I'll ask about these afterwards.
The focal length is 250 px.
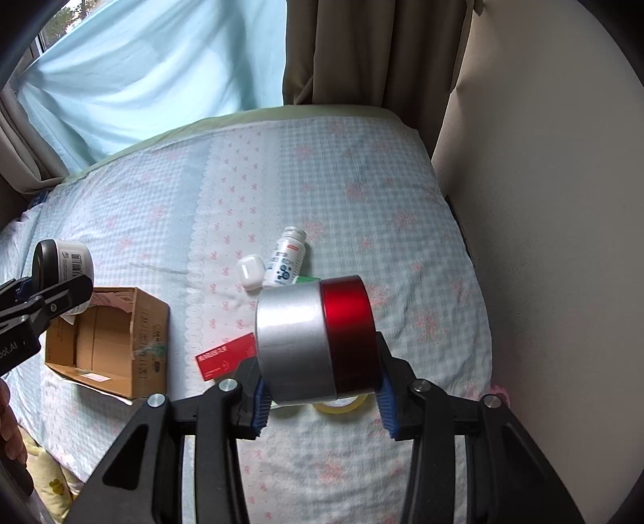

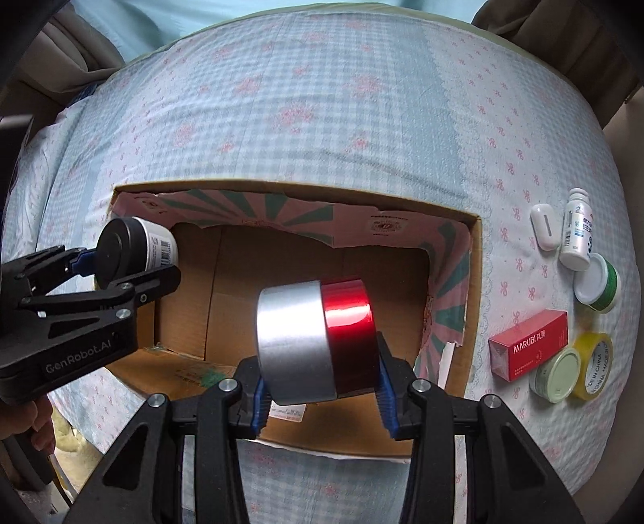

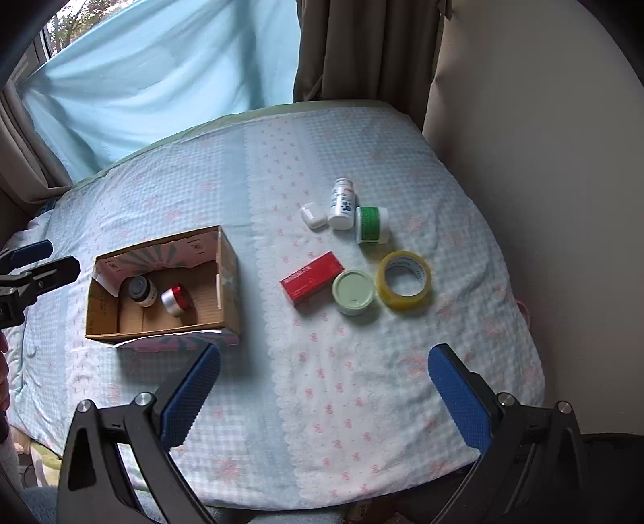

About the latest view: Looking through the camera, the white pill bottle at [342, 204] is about 44.7 centimetres away.
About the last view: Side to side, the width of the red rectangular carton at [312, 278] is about 4.6 centimetres.
